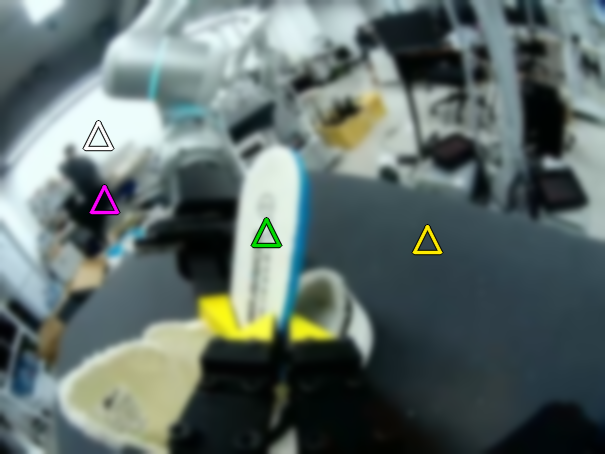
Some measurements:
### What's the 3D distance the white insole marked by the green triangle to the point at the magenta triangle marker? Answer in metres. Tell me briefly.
About 3.43 m, straight-line.

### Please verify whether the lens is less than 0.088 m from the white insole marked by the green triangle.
No.

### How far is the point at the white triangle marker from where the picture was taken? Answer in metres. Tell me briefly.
It's 3.01 m away.

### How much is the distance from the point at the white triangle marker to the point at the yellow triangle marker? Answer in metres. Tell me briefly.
It's about 4.88 m.

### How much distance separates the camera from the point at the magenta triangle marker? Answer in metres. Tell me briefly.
2.42 m.

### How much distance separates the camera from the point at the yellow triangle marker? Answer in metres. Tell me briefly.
0.21 m or so.

